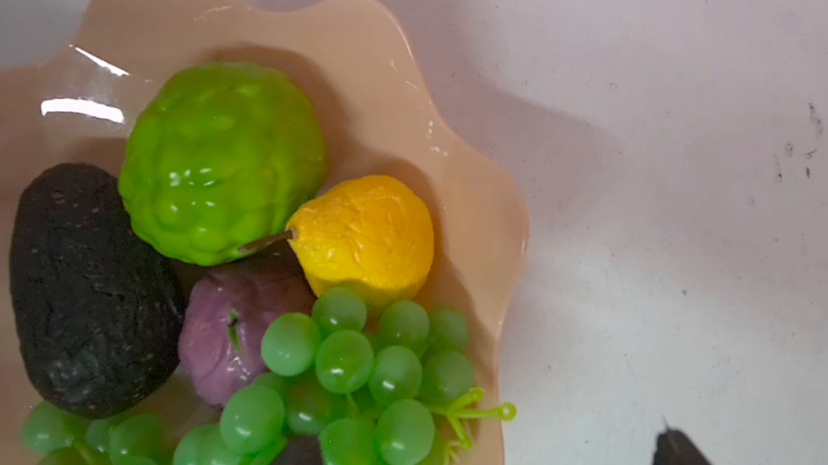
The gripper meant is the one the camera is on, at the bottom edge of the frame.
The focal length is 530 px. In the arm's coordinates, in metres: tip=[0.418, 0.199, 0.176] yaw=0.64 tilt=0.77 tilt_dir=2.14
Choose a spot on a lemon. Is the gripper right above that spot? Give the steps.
Lemon: pixel (368, 236)
Spot straight below the gripper: (465, 401)
Error right in the picture ≈ -0.036 m
Error up in the picture ≈ 0.052 m
Picture right, in the arm's axes = (cos(yaw), sin(yaw)) = (cos(0.64), sin(0.64)) = (0.802, 0.597)
Picture up, in the arm's axes = (-sin(yaw), cos(yaw)) = (-0.597, 0.802)
Move = error right × picture right + error up × picture up = -0.036 × (0.802, 0.597) + 0.052 × (-0.597, 0.802) = (-0.060, 0.020) m
Goal = tip + move = (0.418, 0.199) + (-0.060, 0.020) = (0.358, 0.219) m
Distance to move = √((-0.060)² + 0.020²) = 0.063 m
Lined up (within 0.02 m)? 0.063 ≥ 0.02, so no
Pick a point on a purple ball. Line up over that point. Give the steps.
Purple ball: pixel (226, 336)
Spot straight below the gripper: (465, 401)
Error right in the picture ≈ -0.086 m
Error up in the picture ≈ 0.019 m
Picture right, in the arm's axes = (cos(yaw), sin(yaw)) = (cos(0.64), sin(0.64)) = (0.802, 0.597)
Picture up, in the arm's axes = (-sin(yaw), cos(yaw)) = (-0.597, 0.802)
Move = error right × picture right + error up × picture up = -0.086 × (0.802, 0.597) + 0.019 × (-0.597, 0.802) = (-0.080, -0.036) m
Goal = tip + move = (0.418, 0.199) + (-0.080, -0.036) = (0.338, 0.163) m
Distance to move = √((-0.080)² + (-0.036)²) = 0.088 m
Already lined up (within 0.02 m)? 0.088 ≥ 0.02, so no
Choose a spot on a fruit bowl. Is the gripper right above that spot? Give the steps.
Fruit bowl: pixel (369, 74)
Spot straight below the gripper: (465, 401)
Error right in the picture ≈ -0.043 m
Error up in the picture ≈ 0.120 m
Picture right, in the arm's axes = (cos(yaw), sin(yaw)) = (cos(0.64), sin(0.64)) = (0.802, 0.597)
Picture up, in the arm's axes = (-sin(yaw), cos(yaw)) = (-0.597, 0.802)
Move = error right × picture right + error up × picture up = -0.043 × (0.802, 0.597) + 0.120 × (-0.597, 0.802) = (-0.106, 0.071) m
Goal = tip + move = (0.418, 0.199) + (-0.106, 0.071) = (0.312, 0.270) m
Distance to move = √((-0.106)² + 0.071²) = 0.128 m
Lined up (within 0.02 m)? 0.128 ≥ 0.02, so no
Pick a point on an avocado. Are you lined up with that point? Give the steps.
Avocado: pixel (90, 290)
Spot straight below the gripper: (465, 401)
Error right in the picture ≈ -0.133 m
Error up in the picture ≈ 0.034 m
Picture right, in the arm's axes = (cos(yaw), sin(yaw)) = (cos(0.64), sin(0.64)) = (0.802, 0.597)
Picture up, in the arm's axes = (-sin(yaw), cos(yaw)) = (-0.597, 0.802)
Move = error right × picture right + error up × picture up = -0.133 × (0.802, 0.597) + 0.034 × (-0.597, 0.802) = (-0.127, -0.052) m
Goal = tip + move = (0.418, 0.199) + (-0.127, -0.052) = (0.291, 0.147) m
Distance to move = √((-0.127)² + (-0.052)²) = 0.137 m
Lined up (within 0.02 m)? 0.137 ≥ 0.02, so no
